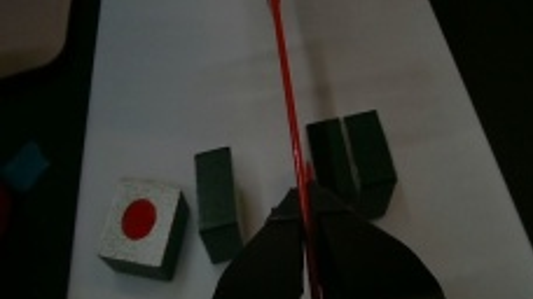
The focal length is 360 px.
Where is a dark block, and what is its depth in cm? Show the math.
Location: (216, 199)
Edge pixels: (199, 208), (233, 203)
Size in pixels = √((233 - 199)² + (208 - 203)²) = 34 px
True size ≈ 1.8 cm
Depth = focal length · true size / size in pixels = 360 · 1.8 / 34 = 19.1 cm
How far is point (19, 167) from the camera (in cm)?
23.5
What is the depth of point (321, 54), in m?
0.277
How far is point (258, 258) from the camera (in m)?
0.089
